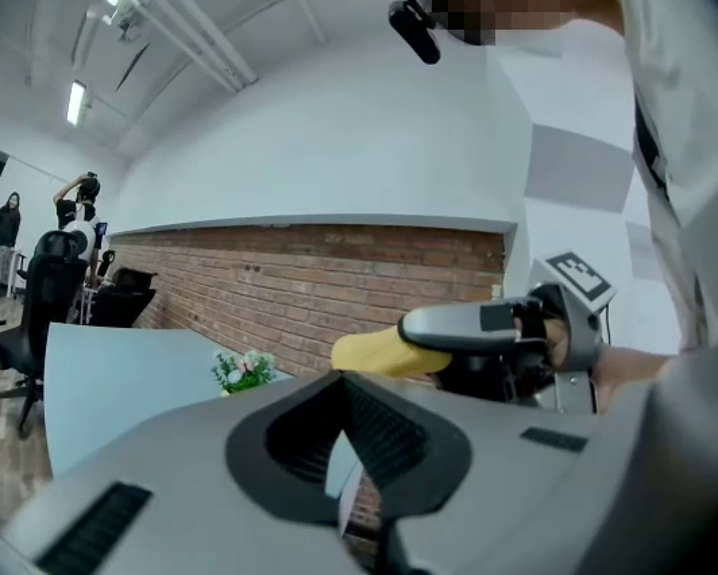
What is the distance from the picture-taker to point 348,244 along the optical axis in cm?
82.2

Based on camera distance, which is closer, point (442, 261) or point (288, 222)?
point (442, 261)

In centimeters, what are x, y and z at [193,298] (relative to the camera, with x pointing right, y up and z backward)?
(-105.9, -9.3, -107.9)

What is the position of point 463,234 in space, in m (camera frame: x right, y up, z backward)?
(0.392, 0.193, -0.700)

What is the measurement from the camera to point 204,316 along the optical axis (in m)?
1.027

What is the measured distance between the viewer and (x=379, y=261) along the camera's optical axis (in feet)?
2.555

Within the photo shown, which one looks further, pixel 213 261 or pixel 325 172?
pixel 213 261

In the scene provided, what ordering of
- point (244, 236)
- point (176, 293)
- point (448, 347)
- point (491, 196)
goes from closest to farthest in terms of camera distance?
point (448, 347) < point (491, 196) < point (244, 236) < point (176, 293)

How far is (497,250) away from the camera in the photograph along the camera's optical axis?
2.171 feet

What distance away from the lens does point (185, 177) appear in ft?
3.660

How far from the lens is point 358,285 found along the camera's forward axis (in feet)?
2.593

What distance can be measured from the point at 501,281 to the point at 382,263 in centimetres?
43.9

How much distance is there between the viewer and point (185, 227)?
1.117 metres

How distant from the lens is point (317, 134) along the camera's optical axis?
0.781 m

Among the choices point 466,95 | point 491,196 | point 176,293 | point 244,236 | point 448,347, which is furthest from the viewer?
point 176,293

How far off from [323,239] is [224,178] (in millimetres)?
751

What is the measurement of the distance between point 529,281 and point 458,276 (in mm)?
252

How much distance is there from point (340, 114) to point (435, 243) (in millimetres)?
751

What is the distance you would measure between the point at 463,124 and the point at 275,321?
1145 millimetres

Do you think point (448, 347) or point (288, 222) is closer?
point (448, 347)

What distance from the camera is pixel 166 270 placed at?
1.247 m

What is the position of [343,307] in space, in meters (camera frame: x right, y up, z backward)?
(-0.061, -0.078, -0.797)

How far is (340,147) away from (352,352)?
86.7 centimetres
